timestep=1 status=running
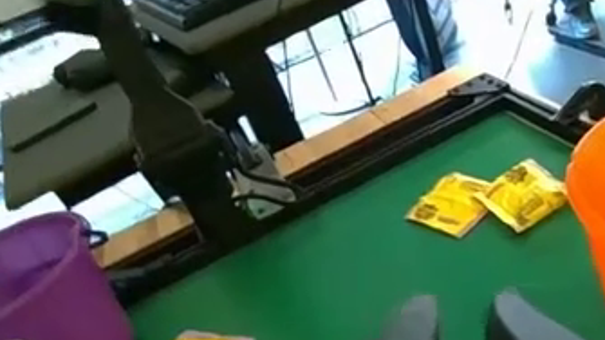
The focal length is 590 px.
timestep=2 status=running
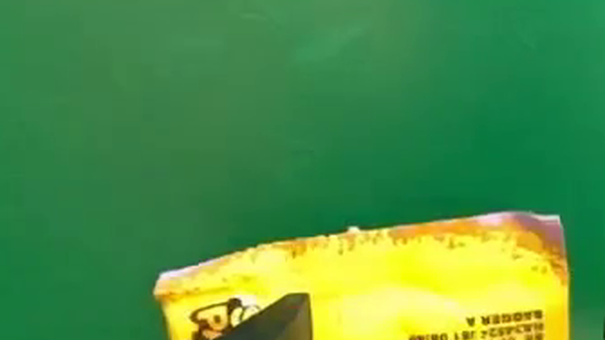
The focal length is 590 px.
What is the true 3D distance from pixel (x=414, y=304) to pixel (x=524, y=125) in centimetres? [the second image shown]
4.0
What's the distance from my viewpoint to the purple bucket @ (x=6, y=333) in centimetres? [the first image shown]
47.4
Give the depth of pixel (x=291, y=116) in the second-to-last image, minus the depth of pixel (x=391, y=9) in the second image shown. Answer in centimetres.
93.0
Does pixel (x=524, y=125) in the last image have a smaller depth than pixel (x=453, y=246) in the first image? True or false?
True.
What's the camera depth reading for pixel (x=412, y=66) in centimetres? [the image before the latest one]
315.1
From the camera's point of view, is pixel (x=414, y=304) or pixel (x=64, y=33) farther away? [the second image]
pixel (x=64, y=33)
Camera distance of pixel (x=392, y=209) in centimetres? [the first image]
62.3
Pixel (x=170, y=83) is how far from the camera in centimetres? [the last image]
12.5
